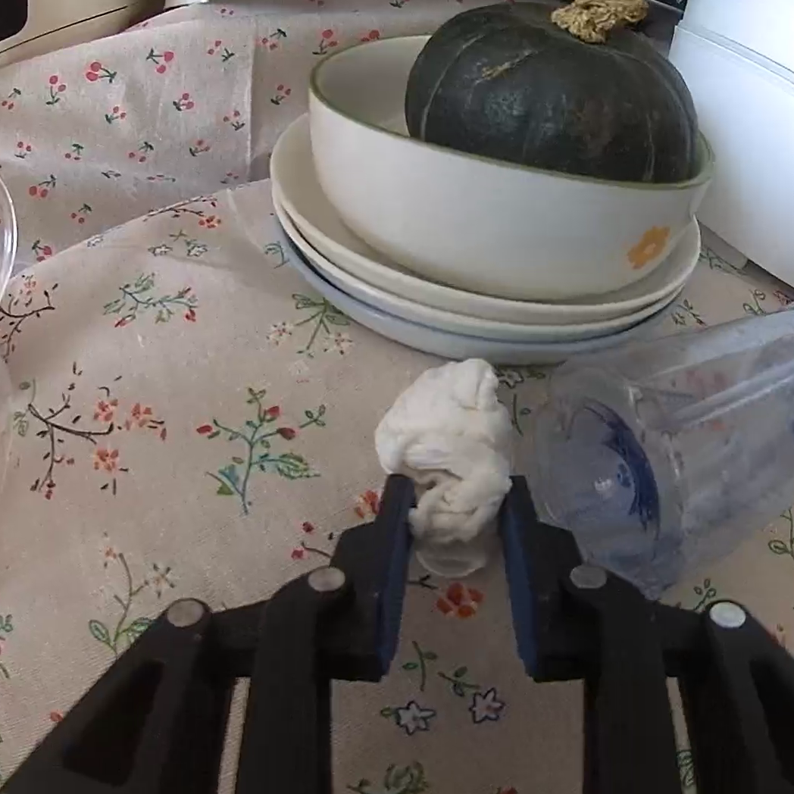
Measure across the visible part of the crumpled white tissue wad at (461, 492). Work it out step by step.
Physical size ≈ 5.4 cm
Endpoints: (422, 373), (485, 565)
Size in the image = √((485 − 422)² + (565 − 373)²) = 202 px
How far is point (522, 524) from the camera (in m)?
0.095
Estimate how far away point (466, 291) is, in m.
0.121
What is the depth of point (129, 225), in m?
0.182
